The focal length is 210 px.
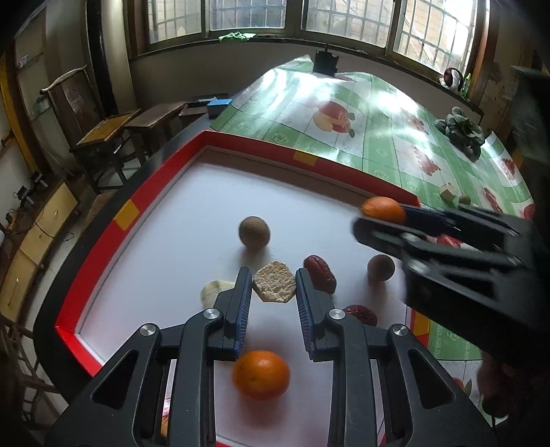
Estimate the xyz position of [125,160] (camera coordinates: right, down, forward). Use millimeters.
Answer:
(-1164, -506, 1326)

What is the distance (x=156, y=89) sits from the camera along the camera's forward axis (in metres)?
1.29

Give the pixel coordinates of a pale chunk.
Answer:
(215,291)

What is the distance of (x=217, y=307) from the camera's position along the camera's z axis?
8.6 cm

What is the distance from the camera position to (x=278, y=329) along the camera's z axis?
0.438 ft

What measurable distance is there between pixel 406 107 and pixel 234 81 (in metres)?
1.19

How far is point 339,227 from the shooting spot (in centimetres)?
19.1

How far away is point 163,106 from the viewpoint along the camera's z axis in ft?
3.55

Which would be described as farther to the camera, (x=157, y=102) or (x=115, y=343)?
(x=157, y=102)

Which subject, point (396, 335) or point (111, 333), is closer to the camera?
point (396, 335)

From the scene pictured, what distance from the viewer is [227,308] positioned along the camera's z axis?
0.279ft

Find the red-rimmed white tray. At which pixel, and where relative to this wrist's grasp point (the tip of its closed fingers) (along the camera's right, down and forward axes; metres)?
(127, 215), offset (-0.129, -0.043, 0.027)

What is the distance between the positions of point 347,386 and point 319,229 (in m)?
0.15

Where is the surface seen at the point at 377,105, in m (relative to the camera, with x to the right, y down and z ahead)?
(0.233, -0.265, 0.373)

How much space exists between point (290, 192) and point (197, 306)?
13.8cm

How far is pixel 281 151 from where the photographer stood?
0.22 metres

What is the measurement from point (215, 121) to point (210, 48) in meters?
1.33

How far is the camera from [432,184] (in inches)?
10.21

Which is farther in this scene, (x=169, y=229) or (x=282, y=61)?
(x=282, y=61)
